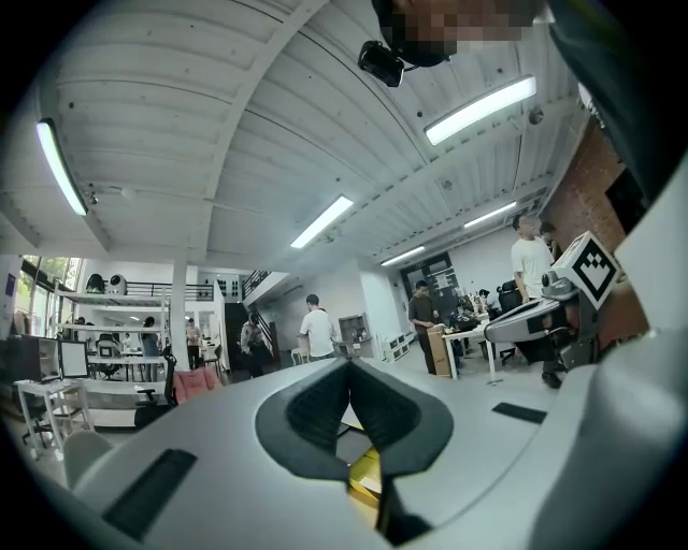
**From where this photo was taken, how far away is the point at (x=198, y=304)?**
5.48 metres

**Is the point at (x=304, y=290) set back farther from the camera than the point at (x=231, y=280)? Write 1 for yes and 0 for no.**
0

**Quick one: depth of the point at (x=352, y=275)?**
4.24 metres

